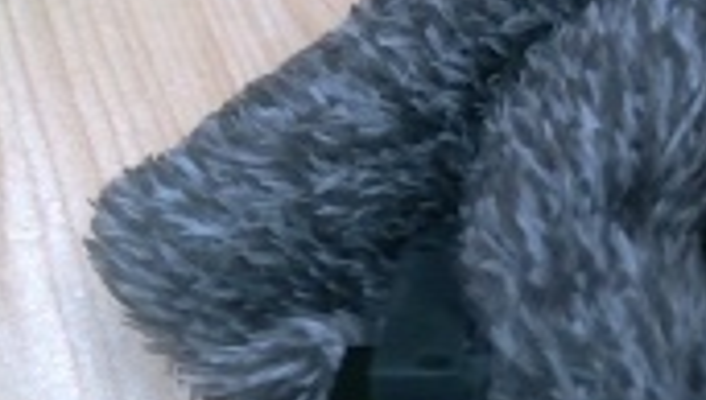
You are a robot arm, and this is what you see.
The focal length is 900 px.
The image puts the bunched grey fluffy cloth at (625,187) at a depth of 7.7 cm.
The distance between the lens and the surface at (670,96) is 7.7 cm.
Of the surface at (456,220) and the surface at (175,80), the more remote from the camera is the surface at (175,80).
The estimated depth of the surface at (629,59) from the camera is 7.9 cm.
